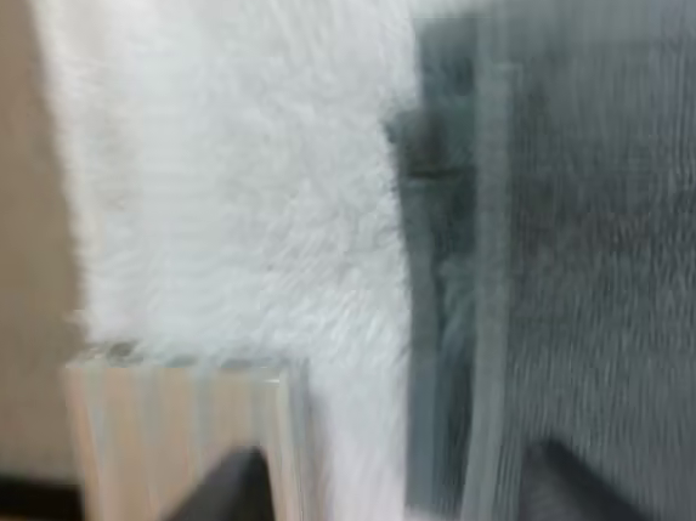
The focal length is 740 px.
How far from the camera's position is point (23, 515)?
0.886 feet

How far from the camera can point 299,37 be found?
195 millimetres

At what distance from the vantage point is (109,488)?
0.249 meters

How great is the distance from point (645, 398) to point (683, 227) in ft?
0.153

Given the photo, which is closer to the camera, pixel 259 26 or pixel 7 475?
pixel 259 26

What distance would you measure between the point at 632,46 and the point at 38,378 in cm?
21.0

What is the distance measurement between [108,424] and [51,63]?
0.114 meters

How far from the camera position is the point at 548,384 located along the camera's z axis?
0.201 m

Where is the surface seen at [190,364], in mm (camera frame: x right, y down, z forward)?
(-49, 33, 231)

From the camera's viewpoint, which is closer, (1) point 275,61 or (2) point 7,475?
(1) point 275,61

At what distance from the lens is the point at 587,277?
191 millimetres

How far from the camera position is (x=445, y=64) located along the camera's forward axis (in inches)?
7.37

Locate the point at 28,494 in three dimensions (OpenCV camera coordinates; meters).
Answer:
(-0.115, 0.084, 0.267)

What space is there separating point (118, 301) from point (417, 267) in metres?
0.098

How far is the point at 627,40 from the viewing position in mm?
173

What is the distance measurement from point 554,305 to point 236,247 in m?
0.092

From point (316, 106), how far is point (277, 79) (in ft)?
0.042

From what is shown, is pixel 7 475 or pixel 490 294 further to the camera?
pixel 7 475

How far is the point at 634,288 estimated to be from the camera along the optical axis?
0.617 ft

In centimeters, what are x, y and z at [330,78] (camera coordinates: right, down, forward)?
(-0.4, -4.8, 19.6)

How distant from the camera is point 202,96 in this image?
0.208 metres
